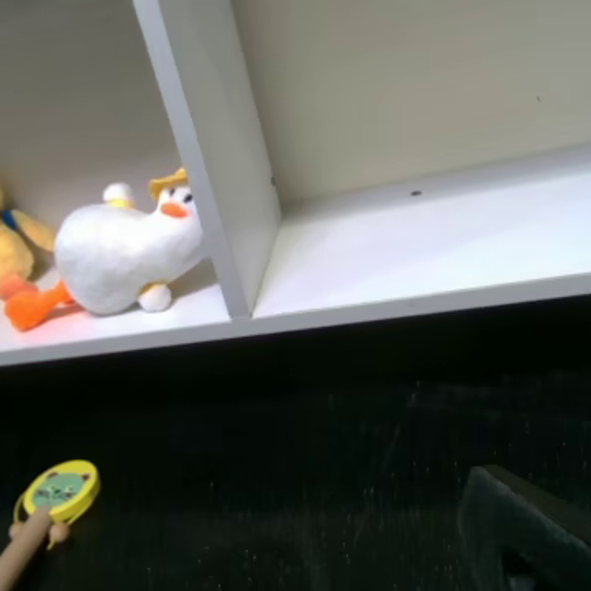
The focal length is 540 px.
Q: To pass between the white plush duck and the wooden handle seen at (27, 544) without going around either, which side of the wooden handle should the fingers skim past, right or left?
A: right
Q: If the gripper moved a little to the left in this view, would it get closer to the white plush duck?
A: yes
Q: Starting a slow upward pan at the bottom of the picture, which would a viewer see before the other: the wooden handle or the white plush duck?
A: the wooden handle
